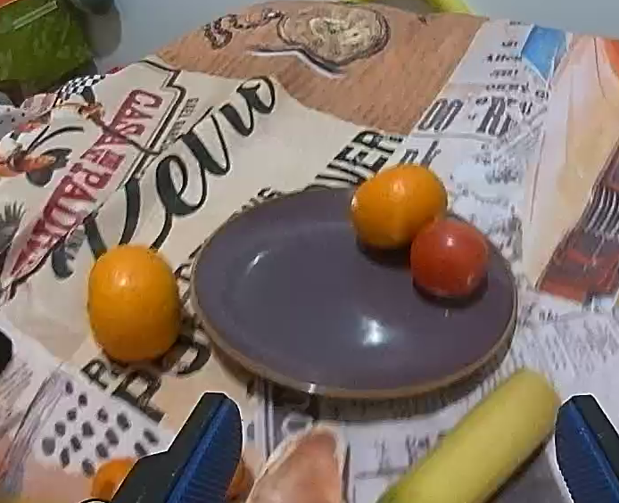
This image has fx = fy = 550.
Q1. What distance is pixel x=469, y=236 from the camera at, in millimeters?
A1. Estimated at 311 millimeters.

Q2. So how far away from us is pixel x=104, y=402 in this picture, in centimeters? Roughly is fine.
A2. I'd estimate 29 centimeters.

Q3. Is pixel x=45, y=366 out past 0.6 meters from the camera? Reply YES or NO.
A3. NO

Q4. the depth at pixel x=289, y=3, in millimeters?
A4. Roughly 661 millimeters from the viewpoint.

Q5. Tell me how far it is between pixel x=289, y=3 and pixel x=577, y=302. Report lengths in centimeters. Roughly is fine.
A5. It comes to 53 centimeters.

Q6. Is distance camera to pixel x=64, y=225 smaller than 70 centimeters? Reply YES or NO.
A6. YES

